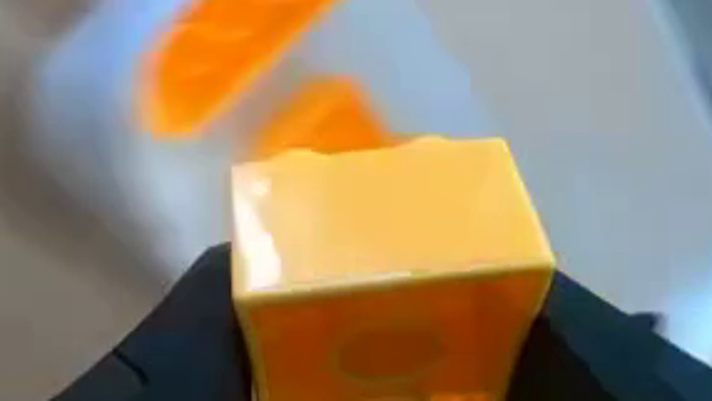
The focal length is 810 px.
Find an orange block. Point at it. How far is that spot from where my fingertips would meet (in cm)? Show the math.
Where the fingertips would meet: pixel (363, 280), depth ≈ 10.9 cm
Orange block: pixel (384, 327), depth ≈ 8.2 cm
Ahead = object depth - fingertip depth = 8.2 - 10.9 = -2.7 cm
Right of the fingertips ≈ 0.0 cm
Down from the fingertips ≈ 0.0 cm
Distance = √(ahead² + right² + down²) = √((-2.7)² + 0.0² + 0.0²) = 2.7 cm
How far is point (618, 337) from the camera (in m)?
0.077
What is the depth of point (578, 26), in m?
0.276
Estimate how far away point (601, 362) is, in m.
0.072
